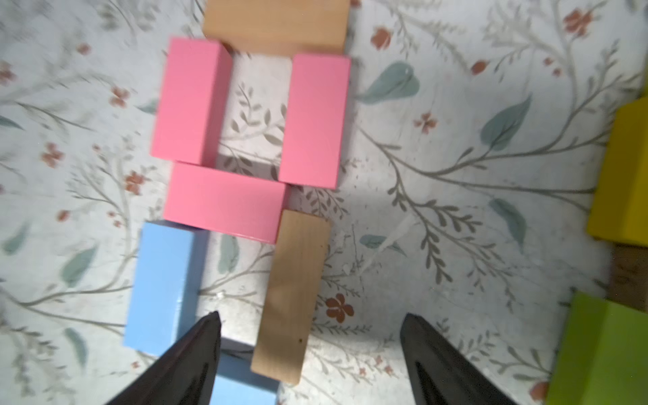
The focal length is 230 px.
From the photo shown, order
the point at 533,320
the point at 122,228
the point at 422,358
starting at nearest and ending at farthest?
the point at 422,358 → the point at 533,320 → the point at 122,228

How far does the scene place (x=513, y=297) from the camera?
0.368 ft

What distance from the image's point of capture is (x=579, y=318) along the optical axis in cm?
10.5

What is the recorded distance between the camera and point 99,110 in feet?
0.45

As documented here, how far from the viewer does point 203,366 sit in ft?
0.26

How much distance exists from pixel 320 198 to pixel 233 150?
2.20 inches

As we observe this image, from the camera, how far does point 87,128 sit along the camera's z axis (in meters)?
0.14

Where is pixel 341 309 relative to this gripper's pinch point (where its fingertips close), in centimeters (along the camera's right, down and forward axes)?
(1.4, 0.4, 2.5)

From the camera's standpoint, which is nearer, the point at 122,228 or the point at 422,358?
the point at 422,358

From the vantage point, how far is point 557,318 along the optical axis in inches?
4.33

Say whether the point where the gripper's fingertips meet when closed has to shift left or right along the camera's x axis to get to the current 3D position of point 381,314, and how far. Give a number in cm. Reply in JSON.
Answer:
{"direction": "right", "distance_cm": 3.5}

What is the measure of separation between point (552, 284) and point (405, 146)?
9.5 cm

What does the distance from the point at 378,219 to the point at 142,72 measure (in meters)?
0.16

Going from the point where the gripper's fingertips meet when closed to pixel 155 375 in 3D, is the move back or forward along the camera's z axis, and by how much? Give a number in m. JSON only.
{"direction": "back", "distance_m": 0.035}

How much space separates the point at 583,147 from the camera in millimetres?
112

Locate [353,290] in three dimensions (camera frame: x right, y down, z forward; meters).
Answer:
(0.021, 0.045, 0.120)

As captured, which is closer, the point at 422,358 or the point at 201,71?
the point at 422,358

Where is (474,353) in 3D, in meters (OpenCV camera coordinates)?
(0.080, 0.072, 0.113)

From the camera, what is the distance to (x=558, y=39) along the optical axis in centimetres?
11.5

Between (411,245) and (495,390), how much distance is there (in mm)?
63

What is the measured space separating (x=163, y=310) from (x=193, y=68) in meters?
0.12

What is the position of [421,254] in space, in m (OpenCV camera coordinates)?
(0.056, 0.027, 0.117)

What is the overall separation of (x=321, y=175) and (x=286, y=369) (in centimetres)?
8.7

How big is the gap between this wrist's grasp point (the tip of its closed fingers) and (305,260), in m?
0.03

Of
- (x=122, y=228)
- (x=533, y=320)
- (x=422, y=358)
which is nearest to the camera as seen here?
(x=422, y=358)

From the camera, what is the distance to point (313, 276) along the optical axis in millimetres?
107
